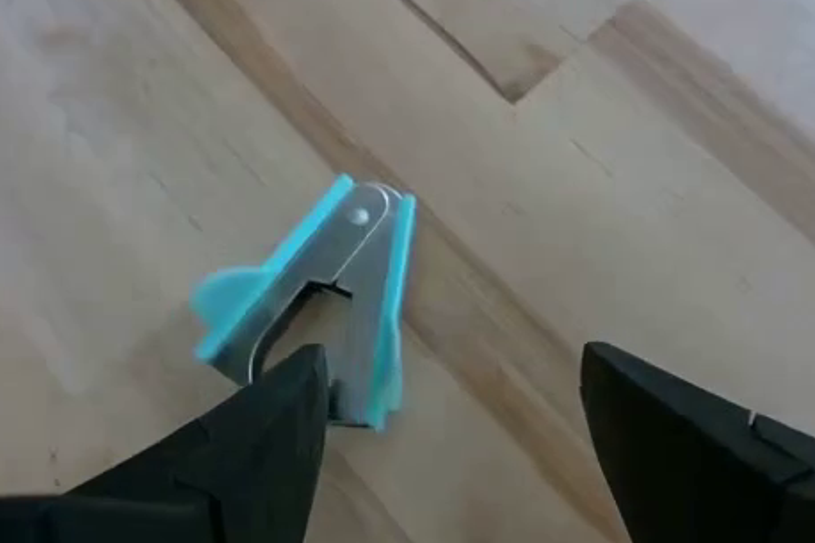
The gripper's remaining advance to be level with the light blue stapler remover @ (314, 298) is 26 mm.
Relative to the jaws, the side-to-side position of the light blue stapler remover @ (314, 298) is 33 mm to the left.
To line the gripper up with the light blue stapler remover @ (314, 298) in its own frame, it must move 5 mm up.
